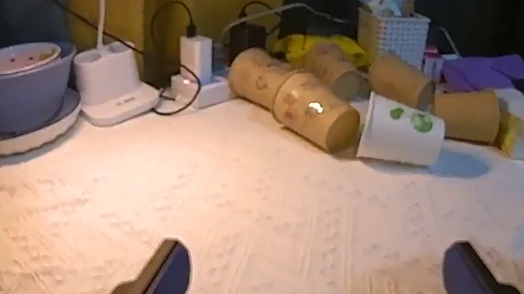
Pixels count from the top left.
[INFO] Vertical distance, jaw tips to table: 0.111 m
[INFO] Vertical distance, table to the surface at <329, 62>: 0.055 m
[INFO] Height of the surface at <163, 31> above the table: 0.090 m
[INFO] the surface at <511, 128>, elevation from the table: 0.042 m
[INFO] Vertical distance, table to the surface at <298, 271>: 0.000 m
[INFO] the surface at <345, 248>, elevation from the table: 0.000 m
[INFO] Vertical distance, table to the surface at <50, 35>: 0.107 m
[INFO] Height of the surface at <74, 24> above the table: 0.119 m
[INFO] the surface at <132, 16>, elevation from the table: 0.120 m
